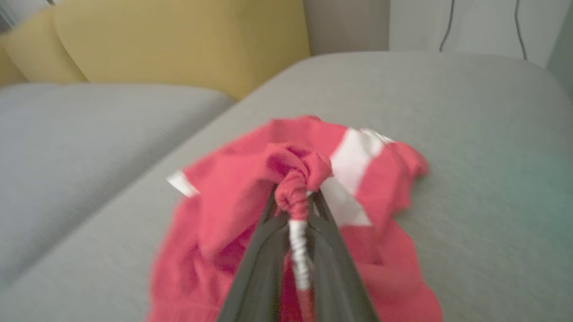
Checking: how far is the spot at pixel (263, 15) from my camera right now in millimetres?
587 millimeters
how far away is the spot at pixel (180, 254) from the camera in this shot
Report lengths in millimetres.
162 millimeters
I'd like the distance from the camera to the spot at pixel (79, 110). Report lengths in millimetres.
667 millimeters
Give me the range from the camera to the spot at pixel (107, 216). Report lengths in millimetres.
263 millimeters
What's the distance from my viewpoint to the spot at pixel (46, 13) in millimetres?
1153 millimeters
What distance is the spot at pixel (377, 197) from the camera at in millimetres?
169 millimeters
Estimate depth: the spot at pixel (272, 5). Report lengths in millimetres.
604 millimeters
